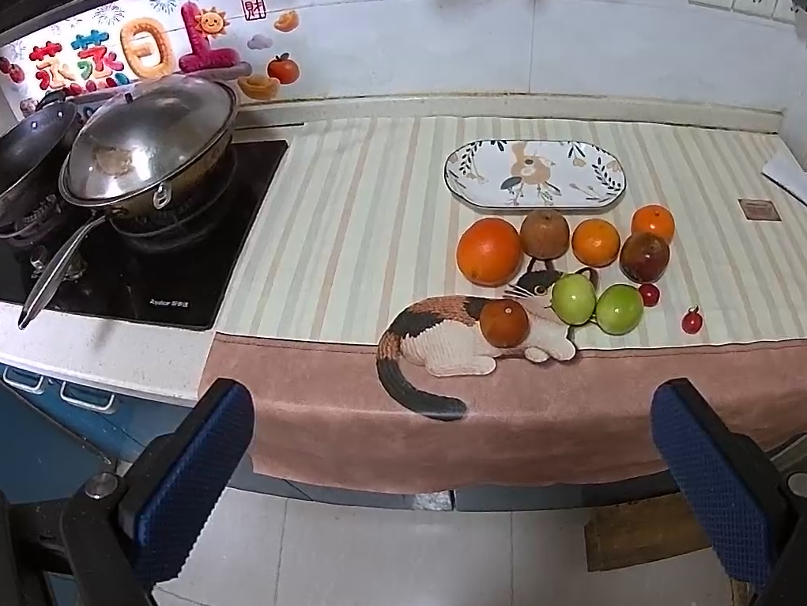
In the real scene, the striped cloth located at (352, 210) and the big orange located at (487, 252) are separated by 24.4 cm, point to point.
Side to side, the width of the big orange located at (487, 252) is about 8.1 cm.
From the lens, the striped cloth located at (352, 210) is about 71.4 cm away.
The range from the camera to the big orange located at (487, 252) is 57.4 cm.
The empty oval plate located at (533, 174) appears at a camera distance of 74.2 cm.
